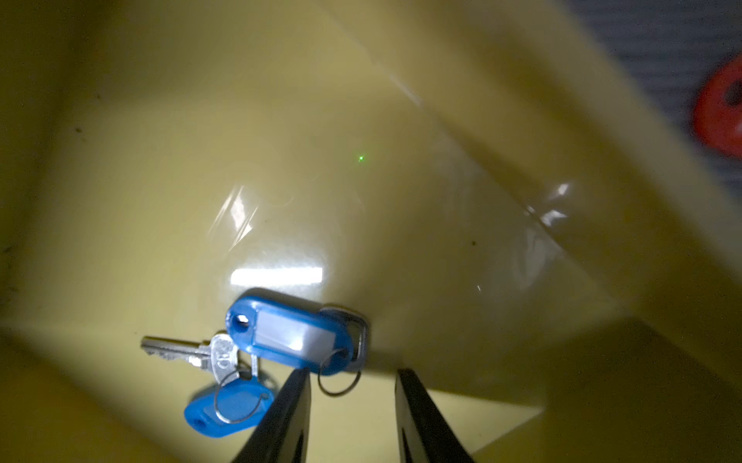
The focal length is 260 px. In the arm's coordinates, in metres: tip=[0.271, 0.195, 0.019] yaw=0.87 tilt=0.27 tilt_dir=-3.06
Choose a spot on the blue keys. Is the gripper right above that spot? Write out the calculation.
Blue keys: pixel (289, 334)
Spot straight below the gripper: (363, 371)
Error right in the picture ~ -0.026 m
Error up in the picture ~ 0.014 m
Picture right, in the arm's axes = (cos(yaw), sin(yaw)) = (cos(0.87), sin(0.87)) = (0.645, 0.764)
Picture up, in the arm's axes = (-sin(yaw), cos(yaw)) = (-0.764, 0.645)
Move = error right * picture right + error up * picture up = -0.026 * (0.645, 0.764) + 0.014 * (-0.764, 0.645) = (-0.027, -0.011) m
New position = tip + move = (0.271, 0.195) + (-0.027, -0.011) = (0.244, 0.184) m
Distance to move = sqrt((-0.027)**2 + (-0.011)**2) = 0.029 m
Lined up (within 0.02 m)? 0.029 >= 0.02, so no
